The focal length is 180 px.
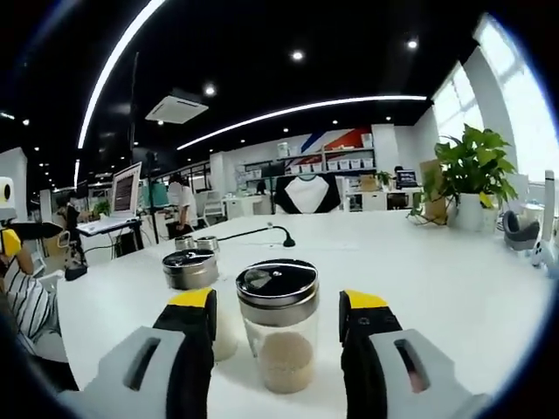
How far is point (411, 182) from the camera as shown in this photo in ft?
8.016

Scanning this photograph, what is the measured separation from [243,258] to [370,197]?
249.9 centimetres

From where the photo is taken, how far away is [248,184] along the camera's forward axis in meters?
6.037

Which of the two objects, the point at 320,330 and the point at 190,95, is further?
the point at 190,95

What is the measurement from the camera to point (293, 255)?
461 mm

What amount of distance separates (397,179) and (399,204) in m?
0.594

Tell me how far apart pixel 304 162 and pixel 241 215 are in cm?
275.9

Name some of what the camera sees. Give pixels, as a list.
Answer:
- white worktop (454, 271)

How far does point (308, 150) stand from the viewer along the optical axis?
5.381 m

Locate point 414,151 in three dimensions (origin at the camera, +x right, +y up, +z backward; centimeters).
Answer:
(380.2, 160.3, -391.1)

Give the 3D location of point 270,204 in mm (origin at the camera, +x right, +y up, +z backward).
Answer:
(-187, 103, -4515)

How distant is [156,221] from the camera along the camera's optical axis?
1.902 m

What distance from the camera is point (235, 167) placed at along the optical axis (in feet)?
20.466

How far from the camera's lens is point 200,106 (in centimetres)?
266.0

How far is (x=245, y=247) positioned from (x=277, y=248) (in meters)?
0.104

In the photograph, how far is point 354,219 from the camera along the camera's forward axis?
2.638 feet

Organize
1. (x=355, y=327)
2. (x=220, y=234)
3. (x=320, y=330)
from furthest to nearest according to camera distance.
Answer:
1. (x=220, y=234)
2. (x=320, y=330)
3. (x=355, y=327)

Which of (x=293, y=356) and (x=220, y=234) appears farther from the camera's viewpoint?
(x=220, y=234)
